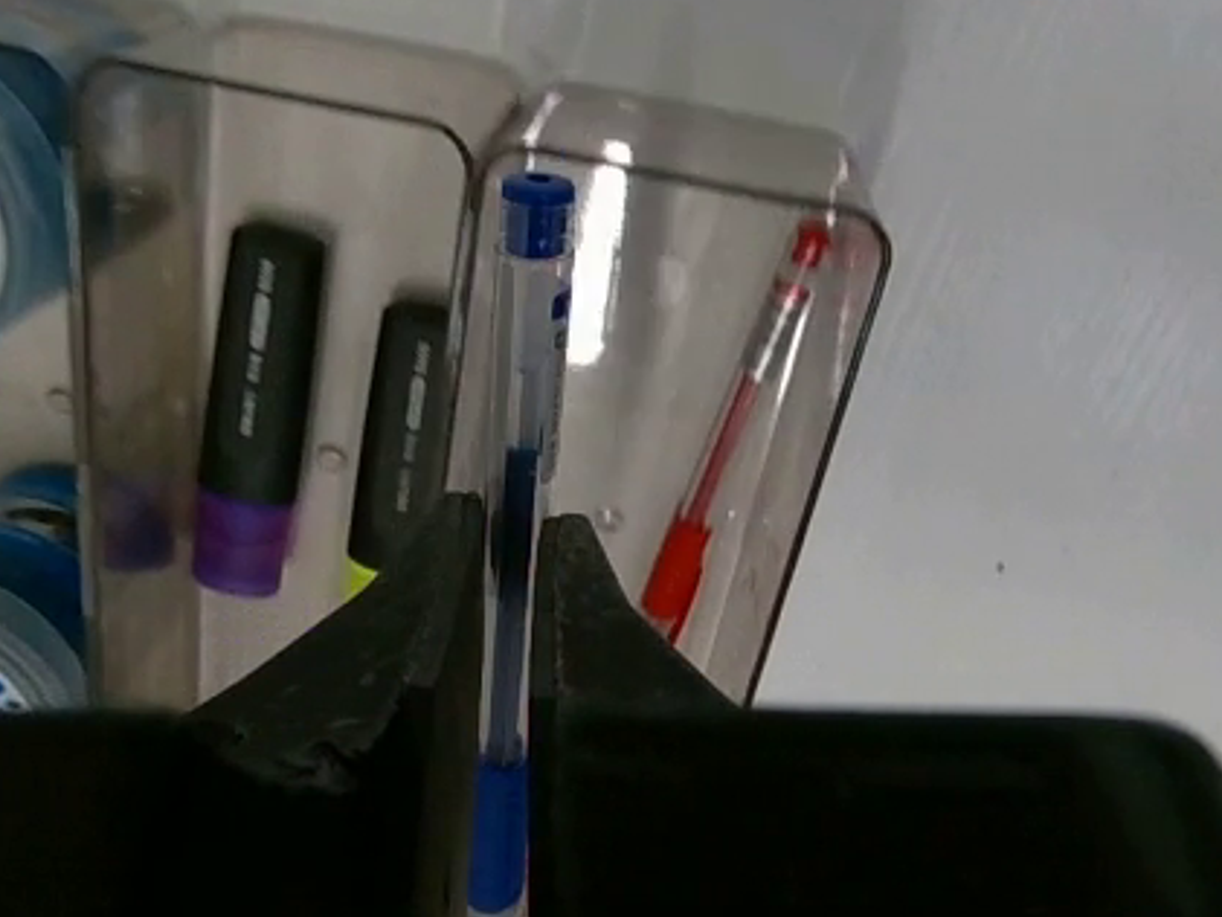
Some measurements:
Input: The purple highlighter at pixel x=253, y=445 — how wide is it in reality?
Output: 2.6 cm
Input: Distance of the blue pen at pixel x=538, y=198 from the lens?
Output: Its depth is about 13.0 cm.
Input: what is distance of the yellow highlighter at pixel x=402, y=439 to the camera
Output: Estimated at 30.0 cm.
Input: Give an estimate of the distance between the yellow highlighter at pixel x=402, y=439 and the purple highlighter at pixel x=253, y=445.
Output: roughly 3.8 cm
